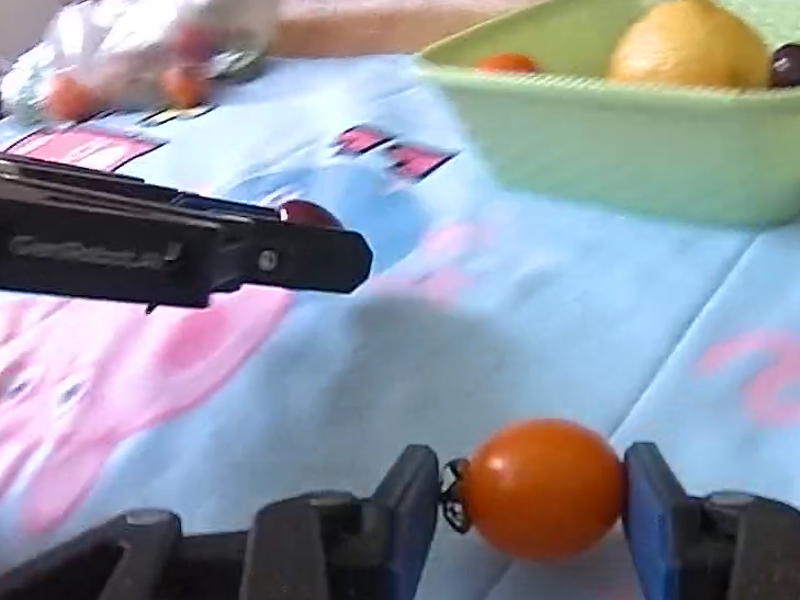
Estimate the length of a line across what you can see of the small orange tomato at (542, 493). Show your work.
Physical span ≈ 2.4 cm
Edge pixels: (542, 419), (542, 559)
Span in the image = 559 - 419 = 140 px
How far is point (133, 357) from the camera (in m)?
0.259
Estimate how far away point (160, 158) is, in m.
0.423
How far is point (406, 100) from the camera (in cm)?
43.5
